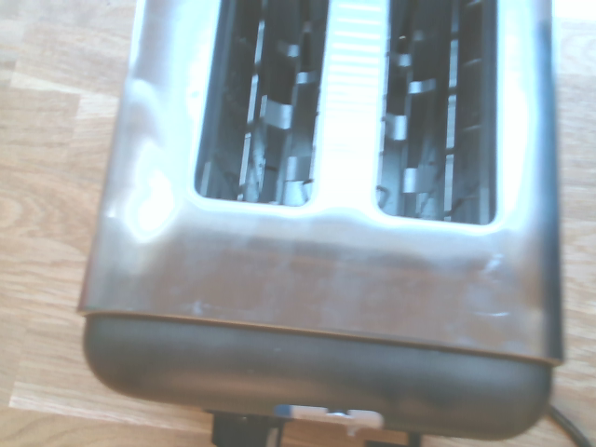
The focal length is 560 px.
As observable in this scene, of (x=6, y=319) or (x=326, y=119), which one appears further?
(x=6, y=319)

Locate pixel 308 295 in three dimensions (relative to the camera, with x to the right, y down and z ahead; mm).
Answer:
(3, 22, 163)

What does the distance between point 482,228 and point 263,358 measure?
75mm

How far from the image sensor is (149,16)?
198 millimetres

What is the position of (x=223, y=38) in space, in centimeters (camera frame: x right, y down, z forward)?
(-2.7, -6.4, 20.3)

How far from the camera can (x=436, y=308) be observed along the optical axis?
0.162m

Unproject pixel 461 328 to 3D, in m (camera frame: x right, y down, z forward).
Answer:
(0.046, 0.031, 0.161)

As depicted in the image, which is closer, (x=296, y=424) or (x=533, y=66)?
(x=533, y=66)

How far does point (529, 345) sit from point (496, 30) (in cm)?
10.6

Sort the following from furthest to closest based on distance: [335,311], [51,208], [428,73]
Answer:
1. [51,208]
2. [428,73]
3. [335,311]

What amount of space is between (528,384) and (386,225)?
60mm

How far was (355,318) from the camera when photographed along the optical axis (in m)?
0.162

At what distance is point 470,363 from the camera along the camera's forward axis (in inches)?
6.37

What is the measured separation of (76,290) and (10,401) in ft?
0.236

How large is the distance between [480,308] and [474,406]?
0.028m

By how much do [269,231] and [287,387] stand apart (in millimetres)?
46

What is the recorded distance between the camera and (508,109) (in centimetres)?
18.5

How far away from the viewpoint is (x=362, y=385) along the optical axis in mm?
163

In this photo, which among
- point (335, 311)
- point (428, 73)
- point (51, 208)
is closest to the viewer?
point (335, 311)

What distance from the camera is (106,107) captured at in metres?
0.372

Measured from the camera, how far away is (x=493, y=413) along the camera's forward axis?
0.164 m

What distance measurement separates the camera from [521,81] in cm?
18.9

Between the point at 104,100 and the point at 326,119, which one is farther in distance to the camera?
the point at 104,100
